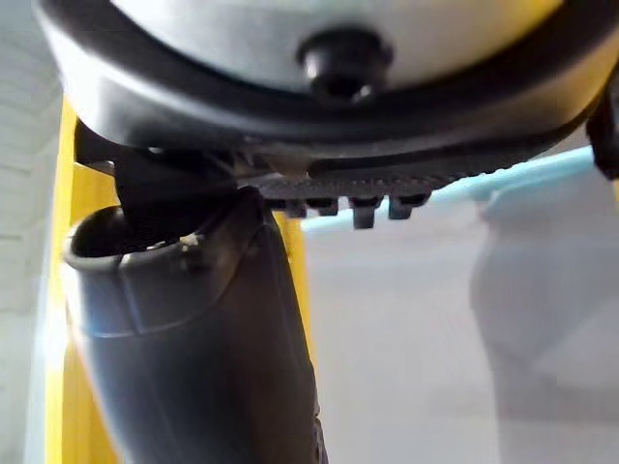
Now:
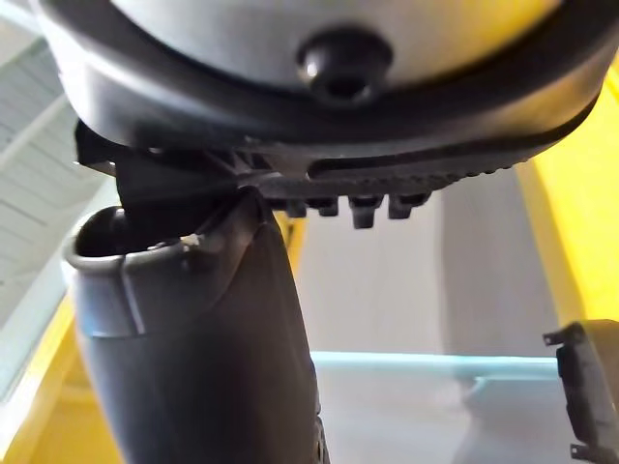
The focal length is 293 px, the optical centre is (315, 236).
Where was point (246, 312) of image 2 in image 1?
on the gripper
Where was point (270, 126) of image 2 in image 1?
moved
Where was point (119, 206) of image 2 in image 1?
on the gripper
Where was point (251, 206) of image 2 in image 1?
on the gripper
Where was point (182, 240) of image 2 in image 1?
on the gripper
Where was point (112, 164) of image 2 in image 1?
on the gripper
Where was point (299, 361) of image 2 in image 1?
on the gripper
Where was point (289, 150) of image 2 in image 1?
on the gripper
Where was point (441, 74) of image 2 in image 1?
on the gripper
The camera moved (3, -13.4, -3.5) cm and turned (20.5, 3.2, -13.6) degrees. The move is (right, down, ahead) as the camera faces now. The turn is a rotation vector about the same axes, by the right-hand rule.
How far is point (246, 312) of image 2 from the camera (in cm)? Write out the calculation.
Match in image 1: it moves with the camera, so can't triangulate
Depth ≈ 6.1 cm
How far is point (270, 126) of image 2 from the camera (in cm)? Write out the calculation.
Match in image 1: it moved, so can't triangulate
Depth ≈ 5.9 cm
